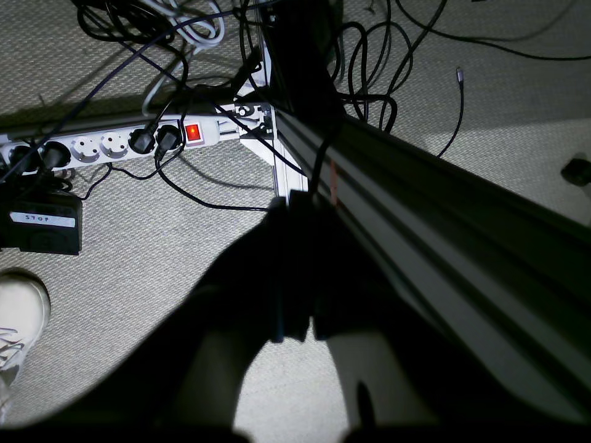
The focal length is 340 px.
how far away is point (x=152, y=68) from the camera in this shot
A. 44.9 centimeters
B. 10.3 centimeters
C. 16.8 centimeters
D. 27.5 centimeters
A.
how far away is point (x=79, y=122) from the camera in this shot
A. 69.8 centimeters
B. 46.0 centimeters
B.
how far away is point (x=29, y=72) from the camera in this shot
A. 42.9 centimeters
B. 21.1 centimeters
A.
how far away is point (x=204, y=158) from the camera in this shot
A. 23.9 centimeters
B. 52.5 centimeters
B.
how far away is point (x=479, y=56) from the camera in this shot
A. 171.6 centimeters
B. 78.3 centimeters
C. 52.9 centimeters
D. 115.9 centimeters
C.
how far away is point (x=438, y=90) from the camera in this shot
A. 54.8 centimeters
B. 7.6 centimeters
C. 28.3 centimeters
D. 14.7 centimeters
A.
